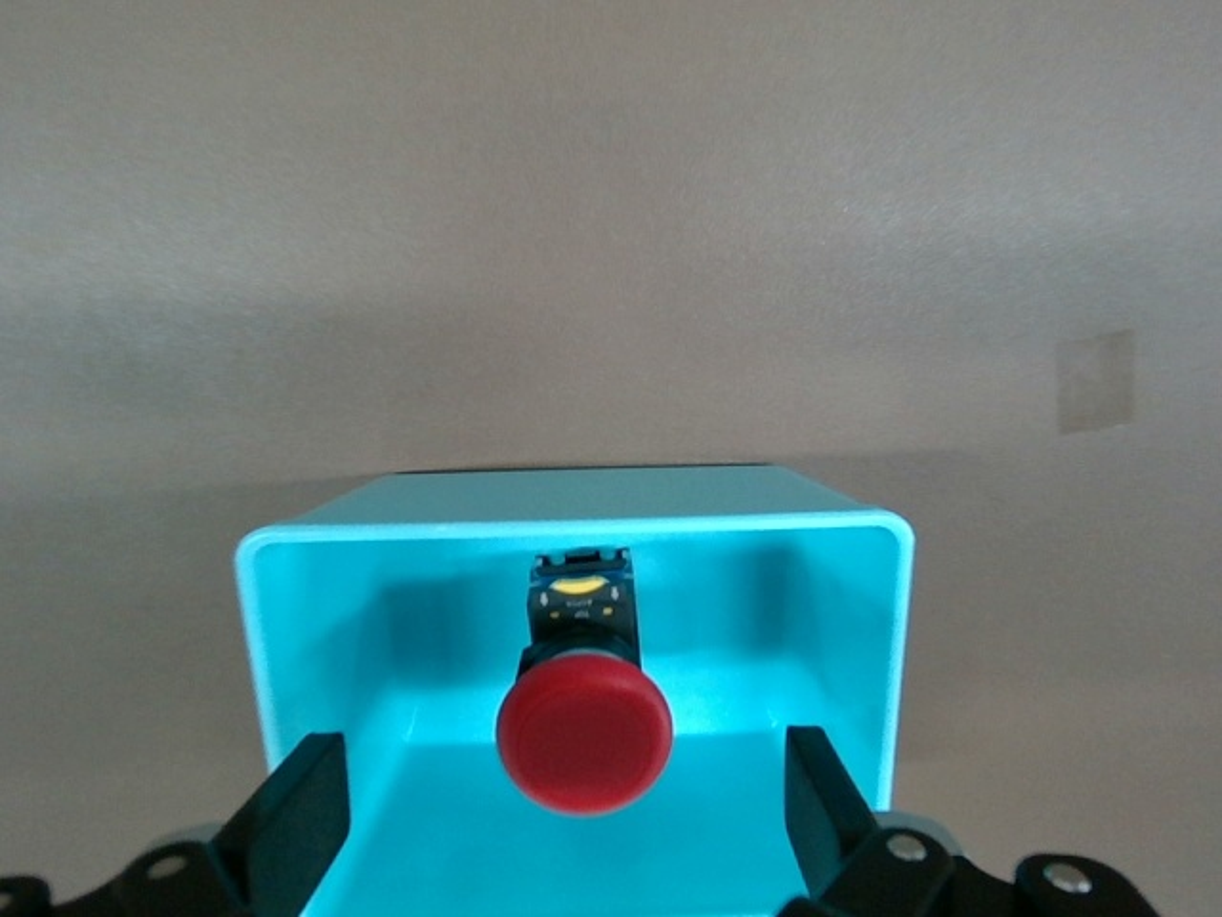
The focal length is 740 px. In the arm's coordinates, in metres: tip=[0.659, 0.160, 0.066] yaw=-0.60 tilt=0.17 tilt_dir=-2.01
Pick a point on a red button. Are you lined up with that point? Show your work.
Red button: pixel (583, 725)
Where the gripper would land: (570, 746)
Offset right in the image ≈ 0.003 m
Offset up in the image ≈ 0.011 m
Image right, in the arm's axes = (cos(yaw), sin(yaw)) = (cos(-0.60), sin(-0.60)) = (0.825, -0.565)
Image up, in the arm's axes = (-sin(yaw), cos(yaw)) = (0.565, 0.825)
Move = offset right * image right + offset up * image up = 0.003 * (0.825, -0.565) + 0.011 * (0.565, 0.825) = (0.009, 0.007) m
New position = tip + move = (0.659, 0.160) + (0.009, 0.007) = (0.668, 0.167) m
Length of the move = sqrt(0.009^2 + 0.007^2) = 0.011 m
Lined up (within 0.02 m)? 0.011 < 0.02, so yes
